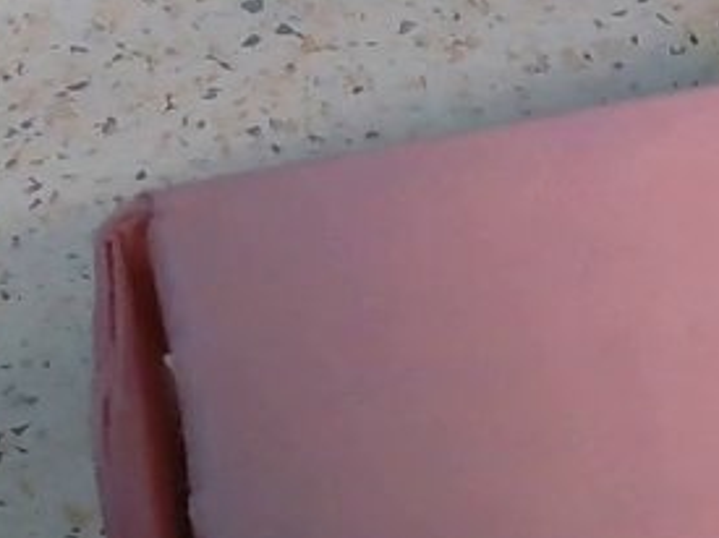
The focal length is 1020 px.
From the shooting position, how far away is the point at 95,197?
0.178 meters

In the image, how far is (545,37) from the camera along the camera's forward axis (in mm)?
199

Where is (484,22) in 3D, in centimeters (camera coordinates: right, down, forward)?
(2.3, -4.6, 20.0)

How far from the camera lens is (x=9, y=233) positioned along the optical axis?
0.568 feet

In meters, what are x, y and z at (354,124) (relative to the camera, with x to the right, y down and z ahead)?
(-0.002, -0.026, 0.187)

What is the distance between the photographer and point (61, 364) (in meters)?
0.161

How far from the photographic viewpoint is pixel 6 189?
0.178 m

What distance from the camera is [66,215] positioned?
0.176 meters

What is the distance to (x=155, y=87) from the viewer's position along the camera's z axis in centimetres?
19.0

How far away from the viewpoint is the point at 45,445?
154 mm

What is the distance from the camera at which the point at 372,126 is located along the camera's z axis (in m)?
0.187

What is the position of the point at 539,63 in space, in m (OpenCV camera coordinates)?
(0.032, -0.037, 0.196)
